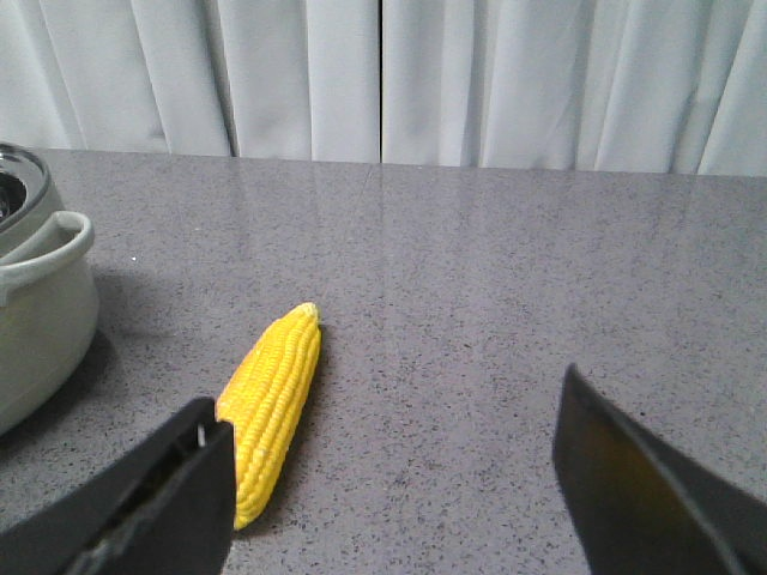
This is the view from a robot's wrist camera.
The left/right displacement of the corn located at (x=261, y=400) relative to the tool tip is 7cm left.
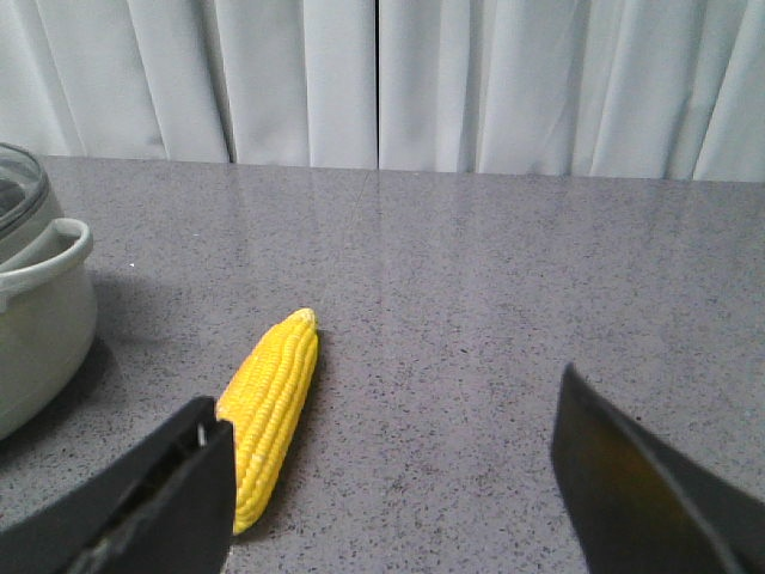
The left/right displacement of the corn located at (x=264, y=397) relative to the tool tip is 7cm left.
